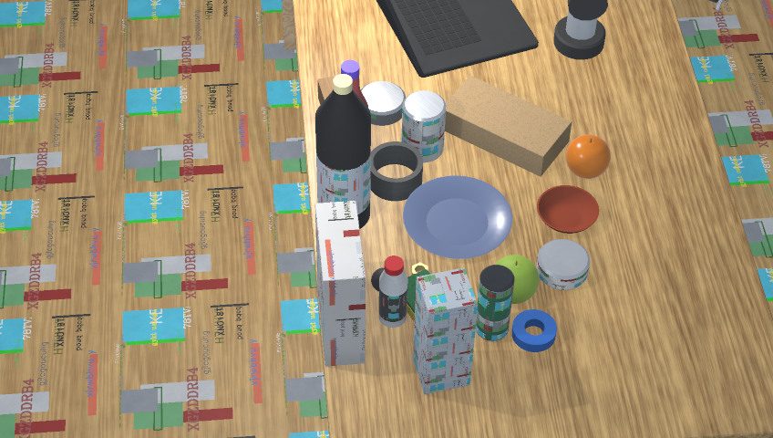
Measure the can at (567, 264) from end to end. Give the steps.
Actual span ≈ 8.5 cm
Edge pixels: (536, 264), (589, 264)
Span in the image = 589 - 536 = 53 px
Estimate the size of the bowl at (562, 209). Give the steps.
Actual span ≈ 10.2 cm
Edge pixels: (537, 209), (598, 209)
Span in the image = 598 - 537 = 61 px
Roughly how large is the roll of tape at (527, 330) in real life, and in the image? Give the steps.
Actual span ≈ 7.0 cm
Edge pixels: (511, 330), (556, 330)
Span in the image = 556 - 511 = 45 px
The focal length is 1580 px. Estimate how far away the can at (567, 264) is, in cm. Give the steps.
Distance from the camera = focal length × actual span / span in the image = 1580 × 8.5 / 53 = 253.4 cm
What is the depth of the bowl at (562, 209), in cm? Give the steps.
Distance from the camera = focal length × actual span / span in the image = 1580 × 10.2 / 61 = 264.2 cm
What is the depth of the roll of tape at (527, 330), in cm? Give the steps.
Distance from the camera = focal length × actual span / span in the image = 1580 × 7.0 / 45 = 245.8 cm
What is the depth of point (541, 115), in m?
2.740
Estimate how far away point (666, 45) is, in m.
2.936
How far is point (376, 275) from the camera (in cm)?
252.5
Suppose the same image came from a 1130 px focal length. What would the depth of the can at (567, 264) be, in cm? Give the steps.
Distance from the camera = focal length × actual span / span in the image = 1130 × 8.5 / 53 = 181.2 cm
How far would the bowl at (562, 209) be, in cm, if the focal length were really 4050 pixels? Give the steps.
Distance from the camera = focal length × actual span / span in the image = 4050 × 10.2 / 61 = 677.2 cm
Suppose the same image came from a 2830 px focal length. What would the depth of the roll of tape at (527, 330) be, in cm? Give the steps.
Distance from the camera = focal length × actual span / span in the image = 2830 × 7.0 / 45 = 440.2 cm
